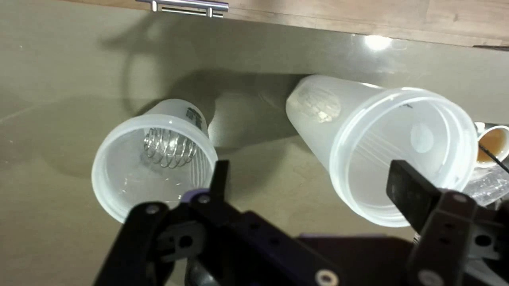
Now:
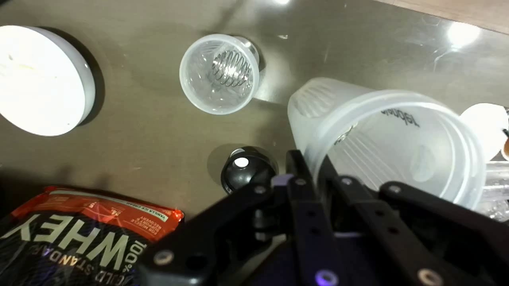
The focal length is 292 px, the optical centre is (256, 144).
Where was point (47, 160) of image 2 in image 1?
out of view
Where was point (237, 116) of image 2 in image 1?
hidden
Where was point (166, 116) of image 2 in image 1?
[92, 219]
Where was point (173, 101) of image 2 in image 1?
hidden
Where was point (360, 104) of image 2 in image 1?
moved
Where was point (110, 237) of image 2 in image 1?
out of view
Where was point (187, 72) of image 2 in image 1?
[107, 179]
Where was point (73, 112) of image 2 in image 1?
out of view
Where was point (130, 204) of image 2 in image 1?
out of view
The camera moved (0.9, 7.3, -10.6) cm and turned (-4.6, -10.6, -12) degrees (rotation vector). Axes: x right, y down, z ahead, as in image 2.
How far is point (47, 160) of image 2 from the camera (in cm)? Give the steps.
In image 1: out of view, so can't triangulate
Estimated depth ≈ 57.3 cm
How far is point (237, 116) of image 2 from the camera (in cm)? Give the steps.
In image 1: hidden, so can't triangulate
Estimated depth ≈ 49.6 cm
